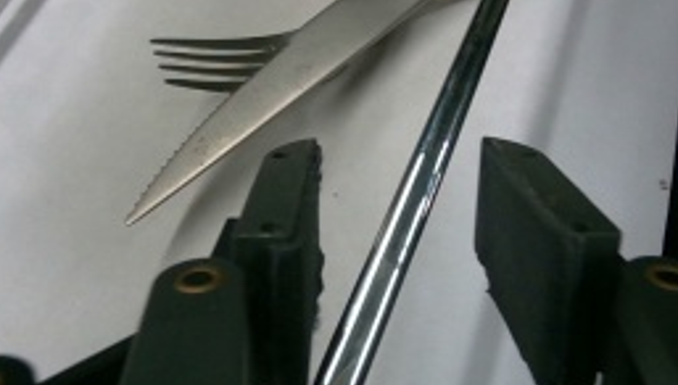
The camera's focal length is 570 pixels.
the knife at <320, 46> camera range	17 cm
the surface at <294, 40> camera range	17 cm
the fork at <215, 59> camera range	19 cm
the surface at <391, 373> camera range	15 cm
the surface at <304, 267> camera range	8 cm
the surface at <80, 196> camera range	18 cm
